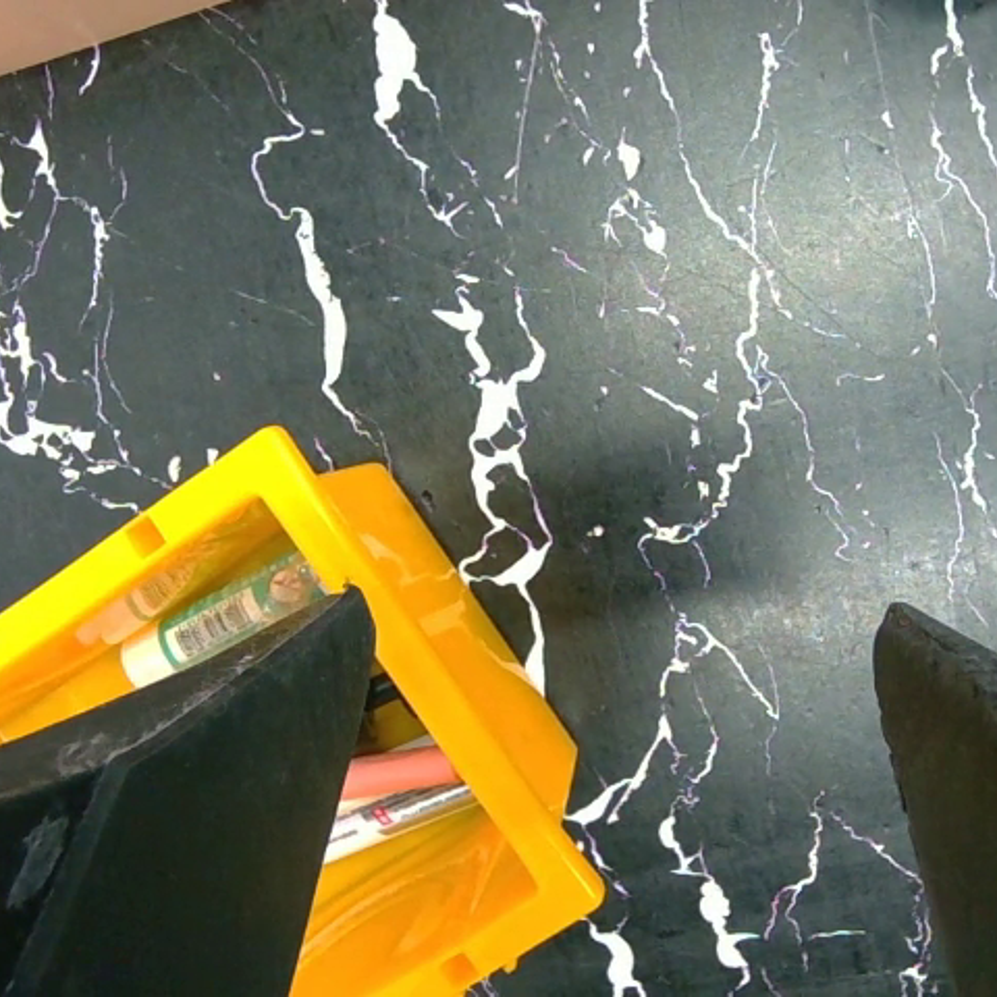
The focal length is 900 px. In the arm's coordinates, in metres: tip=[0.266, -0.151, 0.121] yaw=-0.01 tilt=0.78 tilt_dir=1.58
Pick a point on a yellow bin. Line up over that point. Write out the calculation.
Yellow bin: pixel (441, 902)
Spot straight below the gripper: (628, 533)
Error right in the image ≈ -0.043 m
Error up in the image ≈ -0.079 m
Image right, in the arm's axes = (cos(yaw), sin(yaw)) = (cos(-0.01), sin(-0.01)) = (1.000, -0.010)
Image up, in the arm's axes = (-sin(yaw), cos(yaw)) = (0.010, 1.000)
Move = error right · image right + error up · image up = -0.043 · (1.000, -0.010) + (-0.079) · (0.010, 1.000) = (-0.044, -0.079) m
Target = tip + move = (0.266, -0.151) + (-0.044, -0.079) = (0.222, -0.230) m
Distance to move = √((-0.044)² + (-0.079)²) = 0.090 m
Lined up to begin with (within 0.02 m)? 0.090 ≥ 0.02, so no
